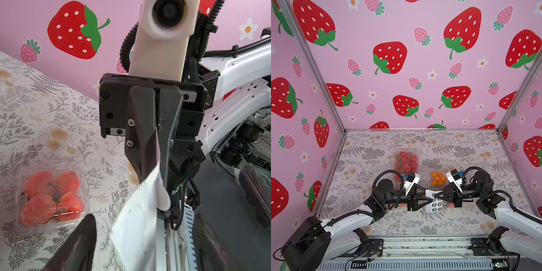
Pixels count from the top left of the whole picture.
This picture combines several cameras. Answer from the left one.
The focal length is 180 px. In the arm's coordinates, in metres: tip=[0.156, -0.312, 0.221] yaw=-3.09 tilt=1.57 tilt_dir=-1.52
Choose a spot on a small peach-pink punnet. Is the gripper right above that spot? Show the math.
Small peach-pink punnet: at (52, 198)
Where the gripper would land: (147, 219)
Offset right in the picture ≈ -0.074 m
Offset up in the picture ≈ 0.121 m
Picture right, in the arm's axes = (cos(yaw), sin(yaw)) = (cos(-3.09), sin(-3.09)) = (-0.999, -0.052)
Picture up, in the arm's axes = (-sin(yaw), cos(yaw)) = (0.052, -0.999)
Move = offset right · picture right + offset up · picture up = -0.074 · (-0.999, -0.052) + 0.121 · (0.052, -0.999) = (0.080, -0.117) m
Goal = tip + move = (0.156, -0.312) + (0.080, -0.117) = (0.236, -0.429) m
Distance to move = √(0.080² + (-0.117)²) = 0.142 m
Lined up (within 0.02 m)? 0.142 ≥ 0.02, so no
